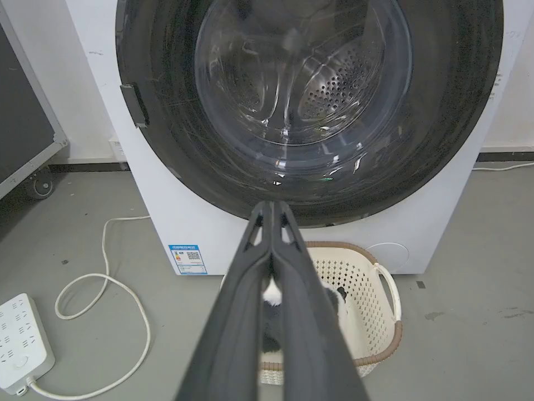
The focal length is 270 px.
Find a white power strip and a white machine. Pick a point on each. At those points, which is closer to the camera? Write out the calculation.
White power strip: pixel (23, 354), depth: about 54.2 cm
White machine: pixel (315, 103), depth: about 44.9 cm
Compare the depths: 44.9 < 54.2
Answer: white machine
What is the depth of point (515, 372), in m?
0.501
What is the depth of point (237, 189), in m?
0.464
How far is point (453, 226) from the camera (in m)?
0.810
